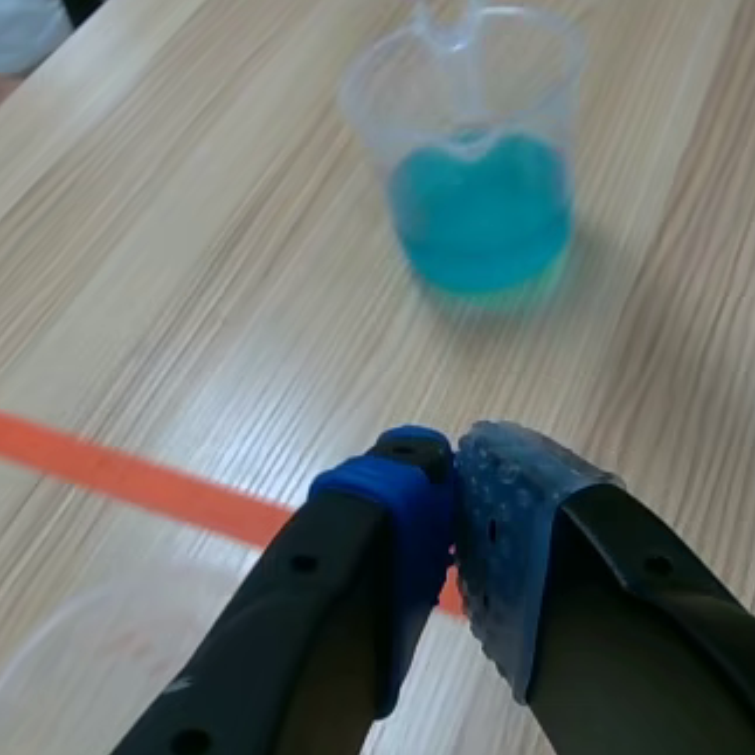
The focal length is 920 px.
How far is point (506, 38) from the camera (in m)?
0.38
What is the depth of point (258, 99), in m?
0.52
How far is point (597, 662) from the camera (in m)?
0.08
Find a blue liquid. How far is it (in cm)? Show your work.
Pixel: (480, 223)
Endpoints: (398, 228), (569, 203)
Size in pixels = sqrt((569 - 398)^2 + (228 - 203)^2) = 173 px
Physical size ≈ 7.0 cm
Distance from the camera = focal length * physical size / size in pixels = 920 * 7.0 / 173 = 37.2 cm
